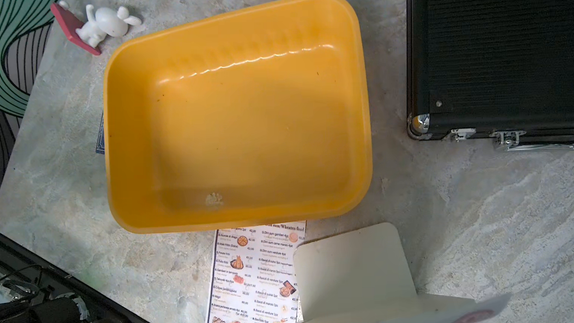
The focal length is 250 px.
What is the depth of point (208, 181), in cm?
38.8
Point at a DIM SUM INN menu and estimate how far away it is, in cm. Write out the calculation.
Position in the image: (253, 287)
Edge pixels: (211, 281), (297, 284)
Size in the image = sqrt((297 - 211)^2 + (284 - 281)^2) = 86 px
Physical size: about 13.1 cm
Depth = focal length * physical size / size in the image = 250 * 13.1 / 86 = 38.1 cm
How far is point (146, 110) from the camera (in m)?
0.403
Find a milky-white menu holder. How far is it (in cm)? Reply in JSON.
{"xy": [356, 287], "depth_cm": 34.4}
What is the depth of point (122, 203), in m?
0.344
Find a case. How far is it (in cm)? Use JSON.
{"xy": [536, 54], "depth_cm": 26.3}
